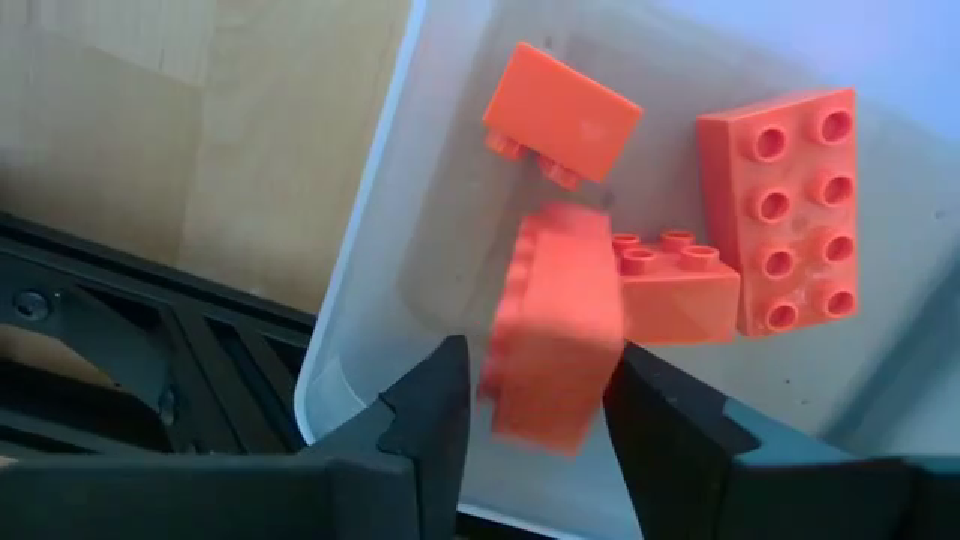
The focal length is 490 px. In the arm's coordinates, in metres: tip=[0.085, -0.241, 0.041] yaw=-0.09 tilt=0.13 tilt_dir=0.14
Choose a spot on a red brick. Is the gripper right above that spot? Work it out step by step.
Red brick: pixel (554, 345)
Where the gripper would land: (529, 359)
Gap right in the picture: about 0.001 m
Gap up in the picture: about 0.013 m
Picture right, in the arm's axes = (cos(yaw), sin(yaw)) = (cos(-0.09), sin(-0.09)) = (0.996, -0.090)
Picture up, in the arm's axes = (-sin(yaw), cos(yaw)) = (0.090, 0.996)
Move = gap right * picture right + gap up * picture up = 0.001 * (0.996, -0.090) + 0.013 * (0.090, 0.996) = (0.002, 0.013) m
Goal = tip + move = (0.085, -0.241) + (0.002, 0.013) = (0.087, -0.228) m
Distance to move = sqrt(0.002^2 + 0.013^2) = 0.013 m
Lined up (within 0.02 m)? 0.013 < 0.02, so yes
